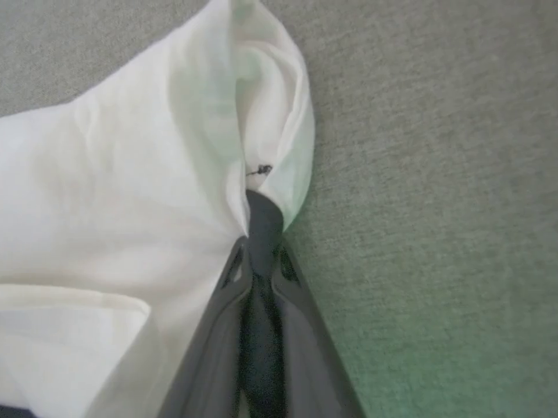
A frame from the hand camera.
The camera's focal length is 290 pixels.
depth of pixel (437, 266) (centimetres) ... 8.3
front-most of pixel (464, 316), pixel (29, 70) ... pixel (464, 316)
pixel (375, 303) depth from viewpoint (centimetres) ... 8.7
